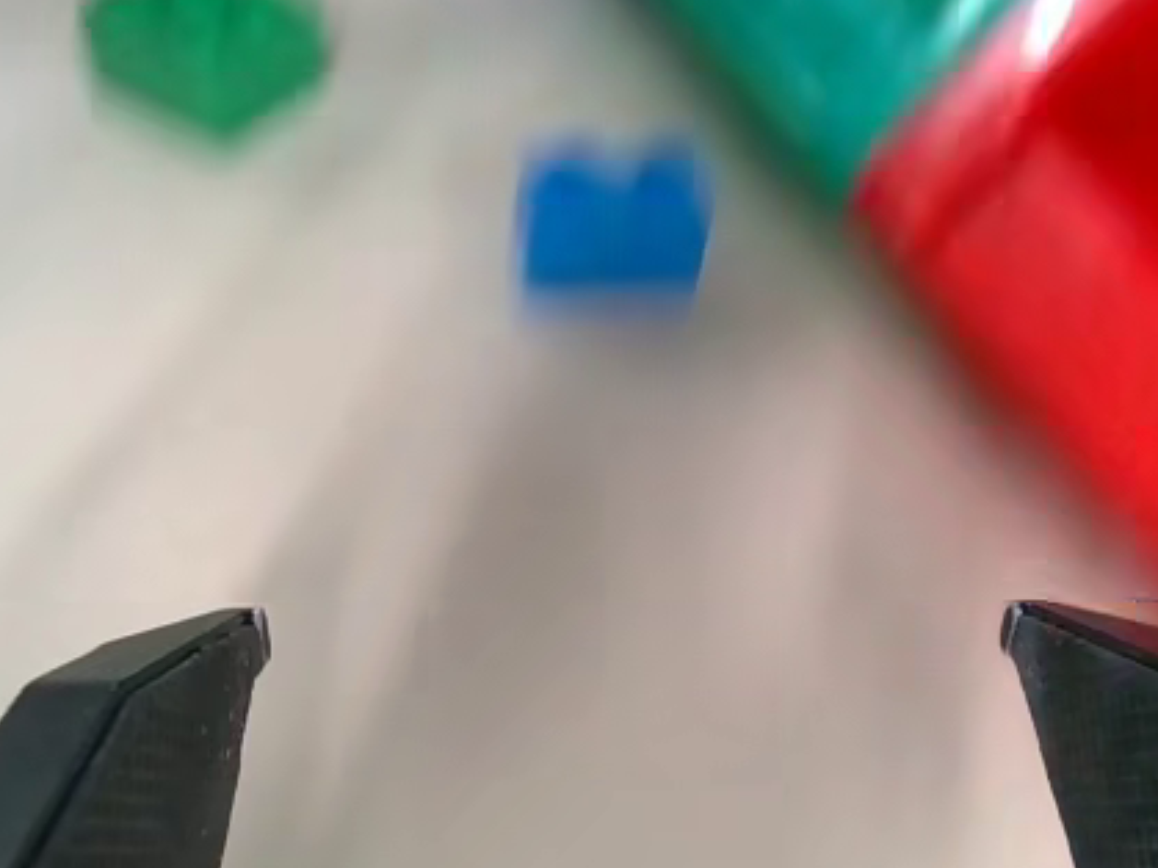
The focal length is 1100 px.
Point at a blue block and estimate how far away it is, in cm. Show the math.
Location: (617, 217)
Edges: (515, 218), (708, 218)
Apparent size = 708 - 515 = 193 px
Real size ≈ 3.5 cm
Depth = focal length × real size / apparent size = 1100 × 3.5 / 193 = 19.9 cm
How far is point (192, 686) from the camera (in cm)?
8.6
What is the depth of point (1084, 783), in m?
0.09
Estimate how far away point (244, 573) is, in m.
0.17
